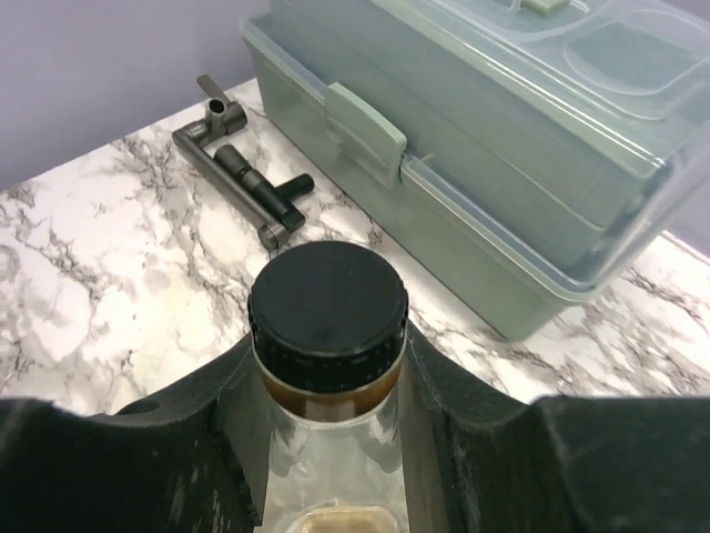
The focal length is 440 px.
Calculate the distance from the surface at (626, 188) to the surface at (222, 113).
40.3 centimetres
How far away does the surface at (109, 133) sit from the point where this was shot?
51.9 centimetres
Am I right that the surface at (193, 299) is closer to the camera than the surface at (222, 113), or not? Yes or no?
Yes
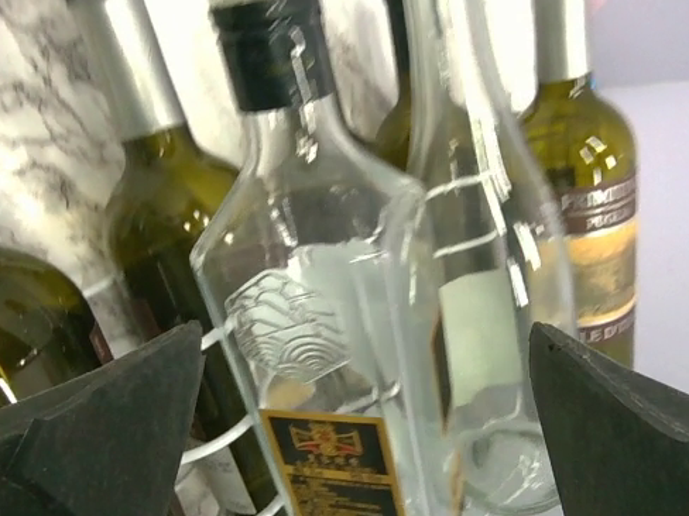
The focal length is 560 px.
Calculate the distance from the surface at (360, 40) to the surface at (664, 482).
36.0 centimetres
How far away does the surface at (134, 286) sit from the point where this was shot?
25.2 centimetres
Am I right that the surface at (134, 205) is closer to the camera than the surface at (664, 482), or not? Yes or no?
No
